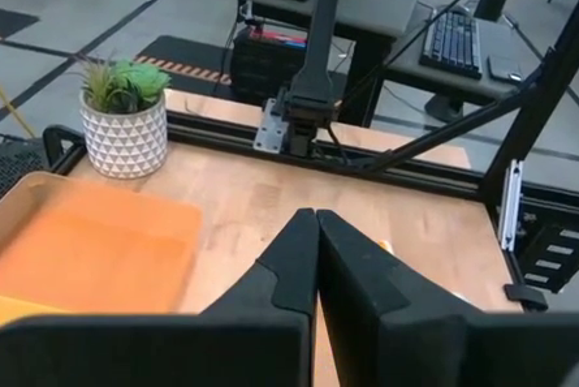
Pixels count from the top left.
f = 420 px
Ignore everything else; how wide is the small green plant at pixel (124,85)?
12.0 centimetres.
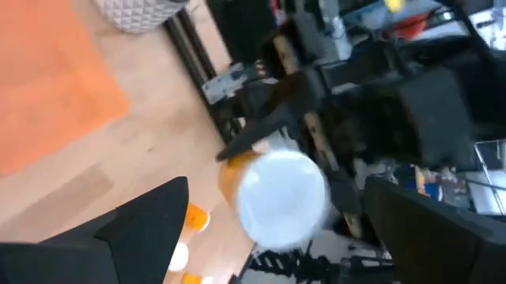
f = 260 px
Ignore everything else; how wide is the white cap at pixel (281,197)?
4.4 centimetres.
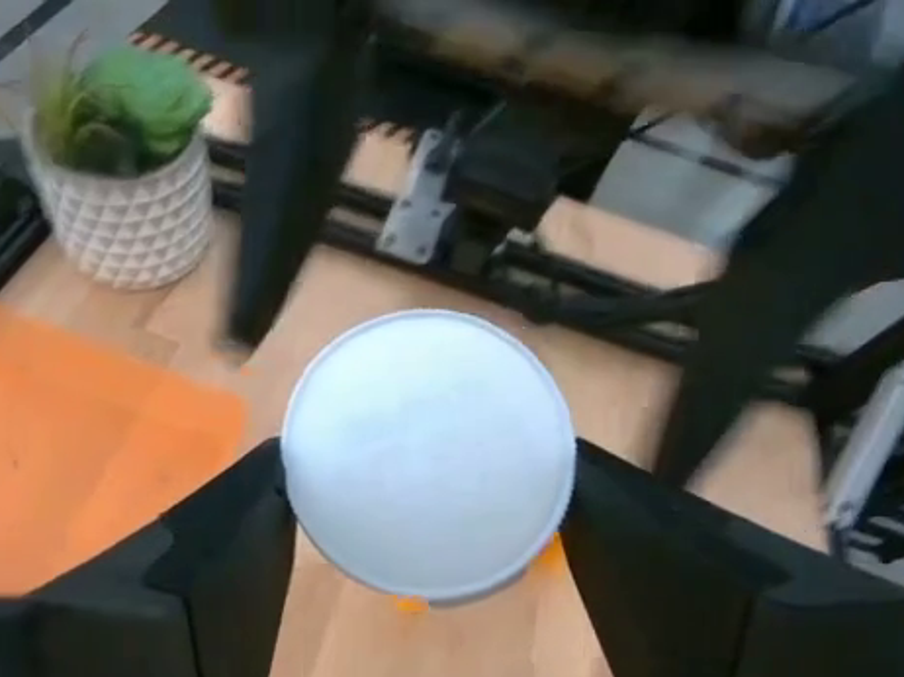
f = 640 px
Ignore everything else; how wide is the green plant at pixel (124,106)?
11.4 centimetres.
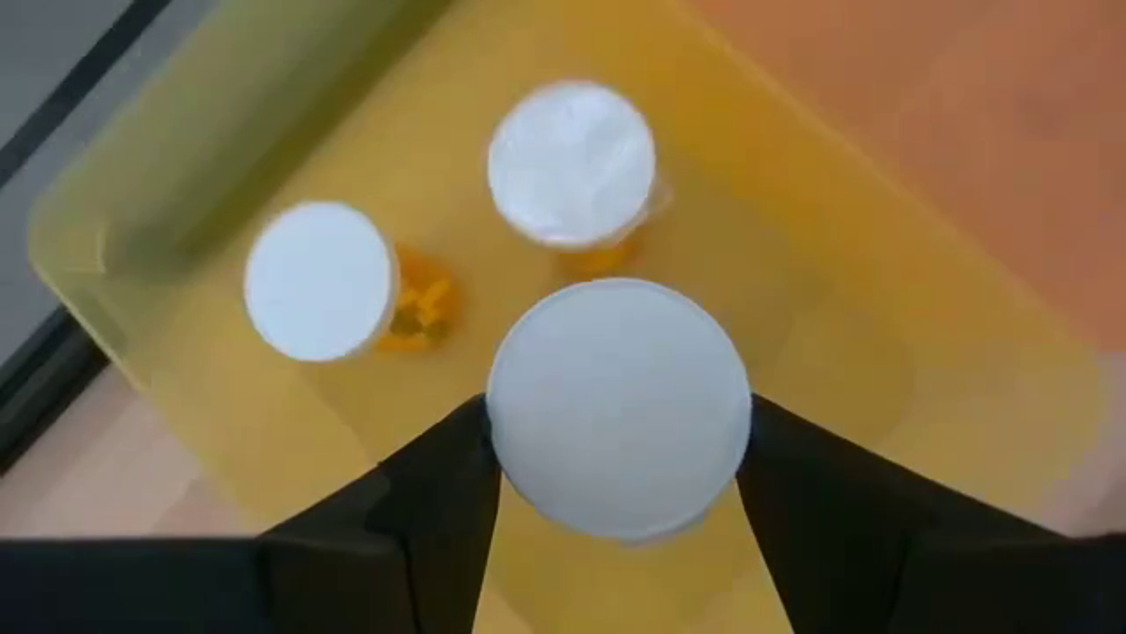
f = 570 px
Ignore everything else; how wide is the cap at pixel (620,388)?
4.4 centimetres.
